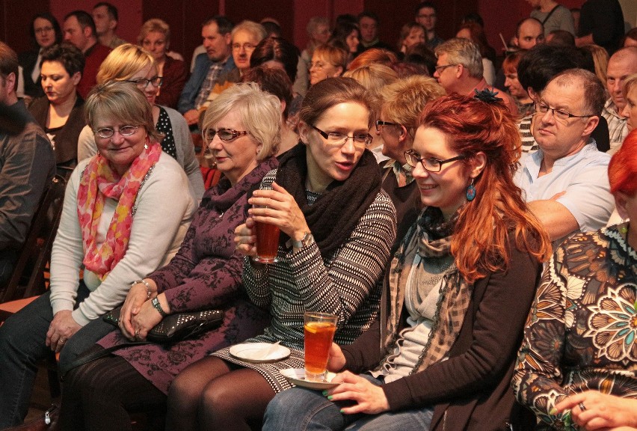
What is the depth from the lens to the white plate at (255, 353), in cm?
275.4
